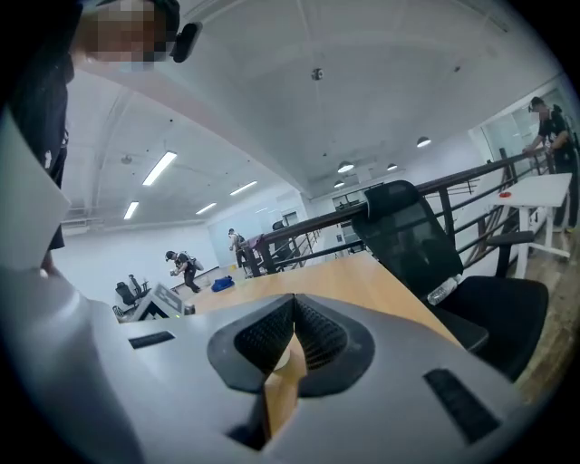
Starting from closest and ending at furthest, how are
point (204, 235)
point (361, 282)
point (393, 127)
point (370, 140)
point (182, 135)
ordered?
point (361, 282) < point (182, 135) < point (393, 127) < point (370, 140) < point (204, 235)

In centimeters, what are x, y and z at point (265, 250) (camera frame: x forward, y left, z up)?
(103.4, 23.1, -19.0)

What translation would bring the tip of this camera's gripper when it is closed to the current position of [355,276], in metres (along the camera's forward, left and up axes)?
(0.412, -0.257, -0.157)

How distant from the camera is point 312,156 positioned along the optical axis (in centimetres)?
482.9

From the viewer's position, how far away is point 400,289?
0.328 meters

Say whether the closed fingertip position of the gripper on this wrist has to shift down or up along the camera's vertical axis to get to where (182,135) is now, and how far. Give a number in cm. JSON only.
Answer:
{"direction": "up", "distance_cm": 209.8}

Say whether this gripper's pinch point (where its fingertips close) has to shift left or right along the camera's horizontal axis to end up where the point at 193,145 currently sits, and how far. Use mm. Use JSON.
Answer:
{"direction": "left", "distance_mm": 2564}

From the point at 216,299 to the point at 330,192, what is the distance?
6.932 meters

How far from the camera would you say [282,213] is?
5741 mm

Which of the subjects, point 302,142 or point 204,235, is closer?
point 302,142

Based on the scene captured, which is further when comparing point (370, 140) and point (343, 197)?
point (343, 197)

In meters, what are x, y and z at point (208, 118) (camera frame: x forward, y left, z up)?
(0.921, 0.775, 0.972)

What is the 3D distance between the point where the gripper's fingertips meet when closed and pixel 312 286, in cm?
51.6

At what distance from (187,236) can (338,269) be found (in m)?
7.115

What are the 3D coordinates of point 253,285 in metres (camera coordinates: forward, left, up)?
(0.792, 0.259, -0.373)

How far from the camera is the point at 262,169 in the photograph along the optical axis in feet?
17.737

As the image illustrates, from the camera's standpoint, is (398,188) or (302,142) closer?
(398,188)

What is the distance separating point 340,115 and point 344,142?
1.480m

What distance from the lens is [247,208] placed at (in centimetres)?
597.6

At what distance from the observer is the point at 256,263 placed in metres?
1.108

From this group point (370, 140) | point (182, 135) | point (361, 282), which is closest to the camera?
point (361, 282)

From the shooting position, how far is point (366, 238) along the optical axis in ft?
2.122

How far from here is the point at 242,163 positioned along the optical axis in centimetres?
448.1

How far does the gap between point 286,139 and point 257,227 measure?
3789 millimetres

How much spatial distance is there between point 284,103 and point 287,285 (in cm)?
338.0

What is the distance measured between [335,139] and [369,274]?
4.905 meters

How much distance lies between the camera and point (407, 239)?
58.2 centimetres
